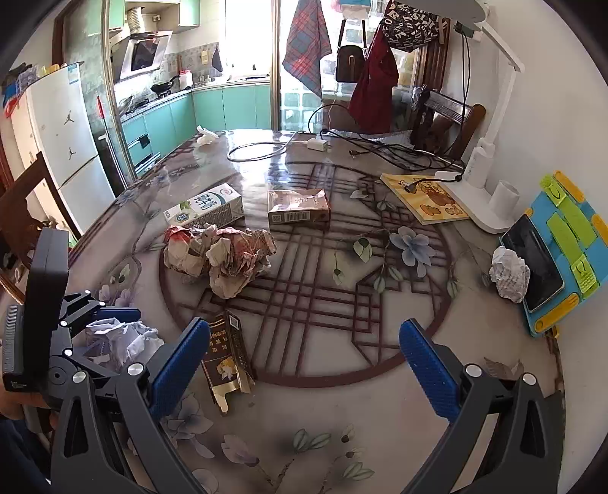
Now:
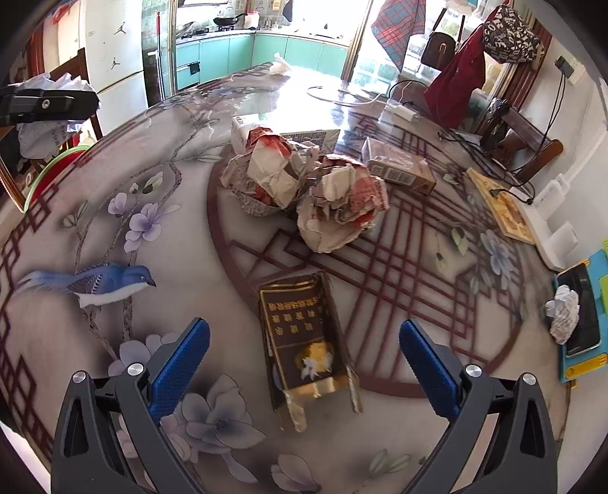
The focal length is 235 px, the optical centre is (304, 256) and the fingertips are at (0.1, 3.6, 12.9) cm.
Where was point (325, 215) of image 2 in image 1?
[224, 273]
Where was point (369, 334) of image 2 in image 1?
[272, 346]
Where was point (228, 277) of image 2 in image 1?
[179, 328]
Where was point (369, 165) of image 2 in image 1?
[269, 216]
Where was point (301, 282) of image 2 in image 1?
[217, 321]
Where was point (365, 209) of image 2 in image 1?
[242, 263]
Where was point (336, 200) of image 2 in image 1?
[220, 264]
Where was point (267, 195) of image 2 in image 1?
[184, 271]
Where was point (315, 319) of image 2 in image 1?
[228, 341]
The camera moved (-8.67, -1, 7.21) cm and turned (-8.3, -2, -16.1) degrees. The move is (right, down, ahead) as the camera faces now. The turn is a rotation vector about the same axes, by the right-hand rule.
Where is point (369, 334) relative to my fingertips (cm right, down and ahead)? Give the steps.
Match in image 1: (272, 346)
Lens distortion: too large to triangulate
Depth by eye ≈ 15.3 cm
Right of the camera ≈ 4.5 cm
Down from the camera ≈ 5.4 cm
From the fingertips = (right, down, depth) - fingertips = (4.5, 5.4, 15.3) - (0.1, 3.6, 12.9) = (4.4, 1.8, 2.4) cm
If I closed now, would that point be between the fingertips? no
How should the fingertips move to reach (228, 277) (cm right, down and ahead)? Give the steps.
Match in image 1: (179, 328)
Lens distortion: too large to triangulate
Depth by eye ≈ 15.8 cm
Right of the camera ≈ -5.3 cm
Down from the camera ≈ 1.5 cm
From the fingertips = (right, down, depth) - fingertips = (-5.3, 1.5, 15.8) - (0.1, 3.6, 12.9) = (-5.4, -2.1, 2.9) cm
If I closed now, would that point be between the fingertips? no
